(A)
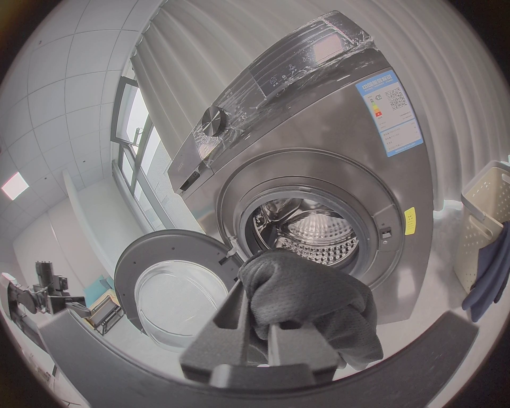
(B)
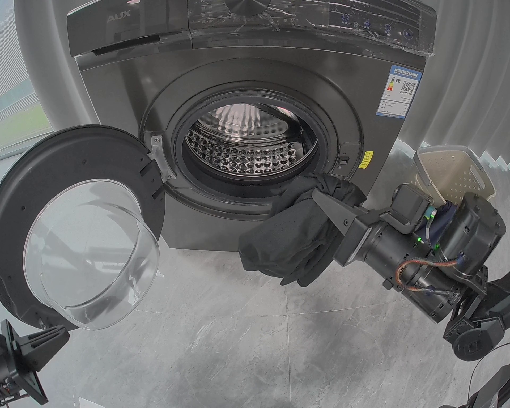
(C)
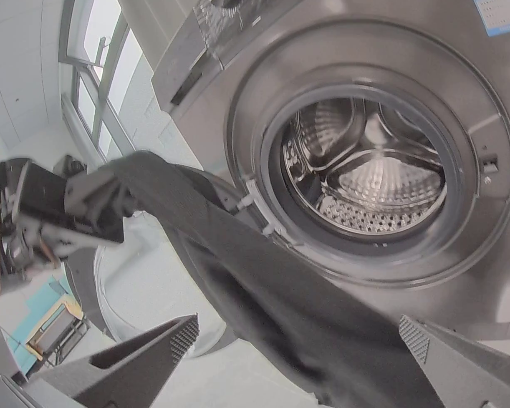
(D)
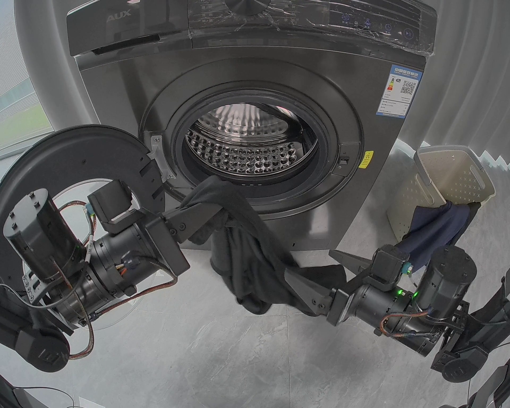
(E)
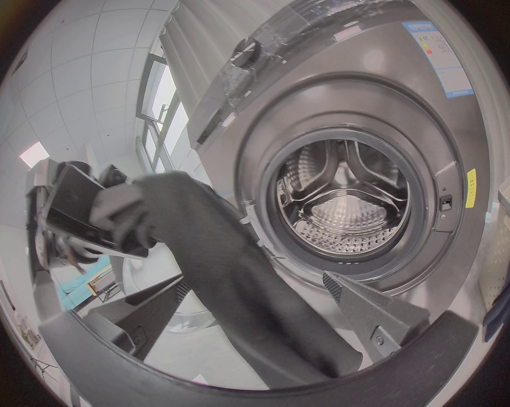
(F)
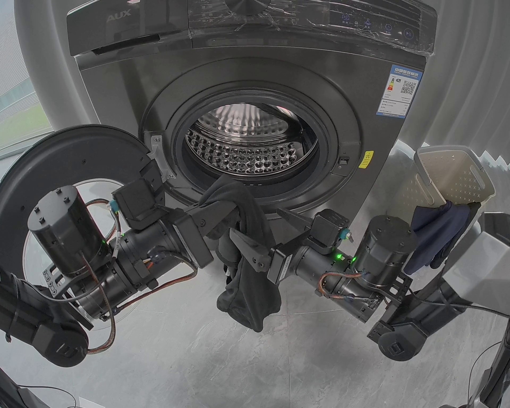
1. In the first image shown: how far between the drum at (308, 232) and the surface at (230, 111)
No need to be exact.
About 22 in.
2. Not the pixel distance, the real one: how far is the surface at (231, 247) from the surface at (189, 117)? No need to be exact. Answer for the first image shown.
37 in
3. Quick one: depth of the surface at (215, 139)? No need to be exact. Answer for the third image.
16 in.
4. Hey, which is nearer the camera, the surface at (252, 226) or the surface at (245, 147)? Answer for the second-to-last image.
Closer: the surface at (245, 147)
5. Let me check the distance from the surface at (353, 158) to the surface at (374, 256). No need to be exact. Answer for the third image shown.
The distance is about 12 in.
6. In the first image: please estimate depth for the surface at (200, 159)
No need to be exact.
It's 11 in away.
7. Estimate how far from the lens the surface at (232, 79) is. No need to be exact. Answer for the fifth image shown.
Approximately 8 in.
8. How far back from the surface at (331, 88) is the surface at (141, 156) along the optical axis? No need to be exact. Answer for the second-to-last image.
The surface at (141, 156) sits 105 in further back.
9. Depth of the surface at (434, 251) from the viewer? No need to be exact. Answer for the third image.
10 in, roughly.
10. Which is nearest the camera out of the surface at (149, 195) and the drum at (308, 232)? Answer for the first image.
The drum at (308, 232) is the nearer one.
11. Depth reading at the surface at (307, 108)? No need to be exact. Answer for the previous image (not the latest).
It's 7 in away.
